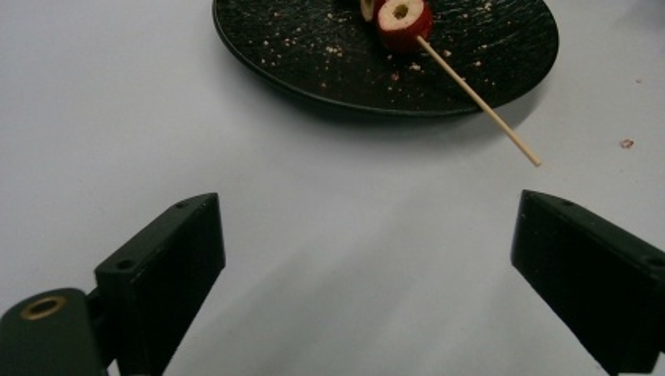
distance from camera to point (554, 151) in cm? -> 17.7 cm
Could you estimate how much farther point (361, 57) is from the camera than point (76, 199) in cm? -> 5.1 cm
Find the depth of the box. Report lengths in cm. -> The camera can't see the box from here.
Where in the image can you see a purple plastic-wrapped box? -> I can't answer that: there isn't a purple plastic-wrapped box in the photo.
